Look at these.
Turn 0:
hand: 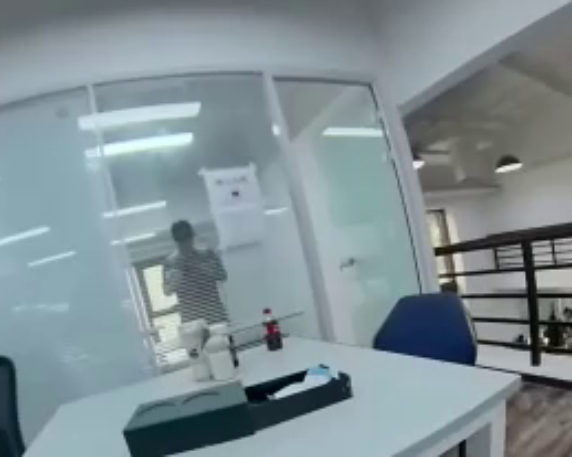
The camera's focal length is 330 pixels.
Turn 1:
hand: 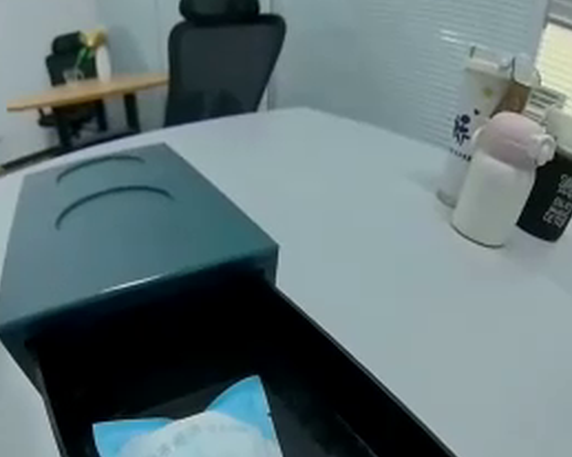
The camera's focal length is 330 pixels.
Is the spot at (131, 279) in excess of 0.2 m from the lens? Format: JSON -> {"estimate": false}
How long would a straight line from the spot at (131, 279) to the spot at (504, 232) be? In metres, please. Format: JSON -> {"estimate_m": 0.38}
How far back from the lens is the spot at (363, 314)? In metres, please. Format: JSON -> {"estimate_m": 0.24}
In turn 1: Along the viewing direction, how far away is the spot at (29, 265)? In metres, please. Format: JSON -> {"estimate_m": 0.15}
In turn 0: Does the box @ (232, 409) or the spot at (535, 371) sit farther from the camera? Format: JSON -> {"estimate": "spot at (535, 371)"}
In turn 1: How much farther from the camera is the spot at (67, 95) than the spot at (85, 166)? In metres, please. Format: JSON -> {"estimate_m": 1.15}
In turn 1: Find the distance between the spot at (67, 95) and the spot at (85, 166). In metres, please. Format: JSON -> {"estimate_m": 1.54}
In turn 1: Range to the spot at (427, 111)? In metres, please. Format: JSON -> {"estimate_m": 1.20}
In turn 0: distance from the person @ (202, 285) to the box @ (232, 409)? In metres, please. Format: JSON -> {"estimate_m": 1.32}
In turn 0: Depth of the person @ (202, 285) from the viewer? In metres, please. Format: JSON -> {"estimate_m": 1.79}
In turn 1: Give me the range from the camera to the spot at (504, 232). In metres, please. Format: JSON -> {"estimate_m": 0.35}
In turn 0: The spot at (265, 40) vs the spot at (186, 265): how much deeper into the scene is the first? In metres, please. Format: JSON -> {"estimate_m": 0.70}
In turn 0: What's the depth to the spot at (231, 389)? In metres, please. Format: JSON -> {"estimate_m": 0.61}
